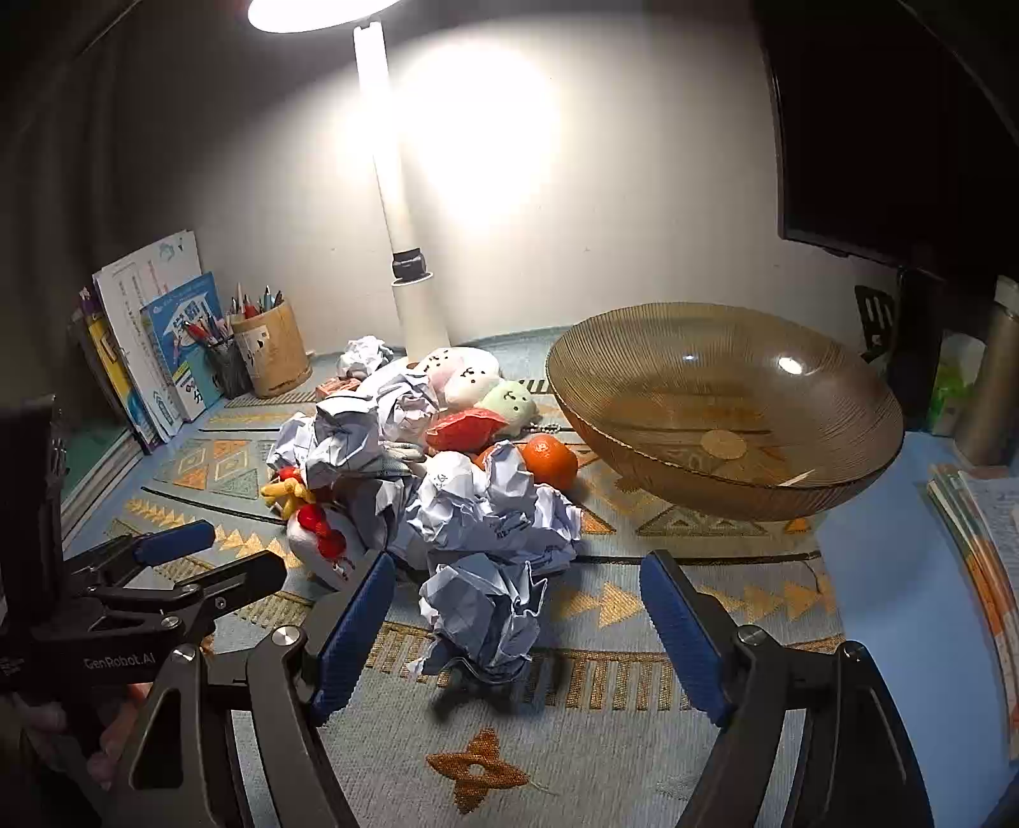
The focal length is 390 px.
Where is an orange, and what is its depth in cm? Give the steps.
Pixel: (549, 461)
Edges: (528, 441), (571, 484)
Span in the image = √((571 − 528)² + (484 − 441)²) = 61 px
True span ≈ 3.9 cm
Distance from the camera = focal length × true span / span in the image = 390 × 3.9 / 61 = 24.9 cm
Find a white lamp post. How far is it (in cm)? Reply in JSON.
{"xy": [419, 311], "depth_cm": 37.8}
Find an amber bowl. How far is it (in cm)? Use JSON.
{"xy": [730, 412], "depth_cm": 30.8}
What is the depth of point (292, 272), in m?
0.455
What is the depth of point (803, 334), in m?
0.281
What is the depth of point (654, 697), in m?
0.147
